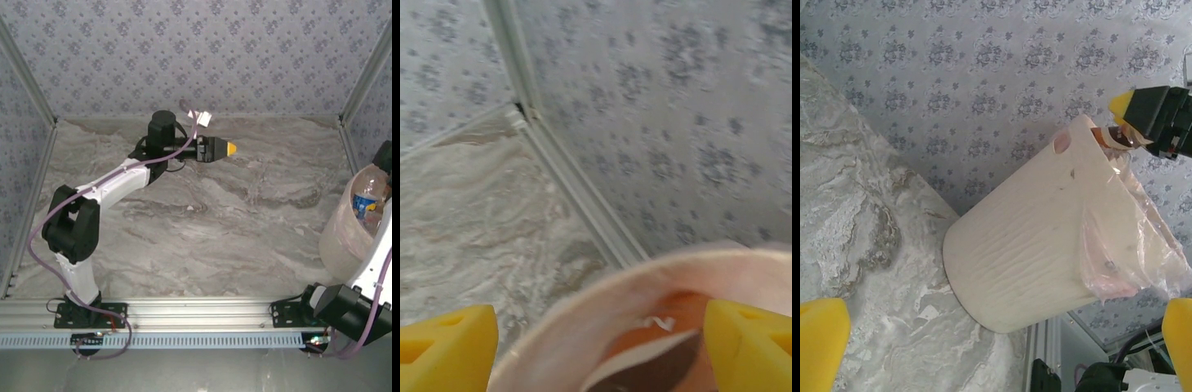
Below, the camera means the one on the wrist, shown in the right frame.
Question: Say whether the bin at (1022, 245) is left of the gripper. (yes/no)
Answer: No

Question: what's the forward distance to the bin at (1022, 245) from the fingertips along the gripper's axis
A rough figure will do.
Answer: Approx. 30 centimetres.

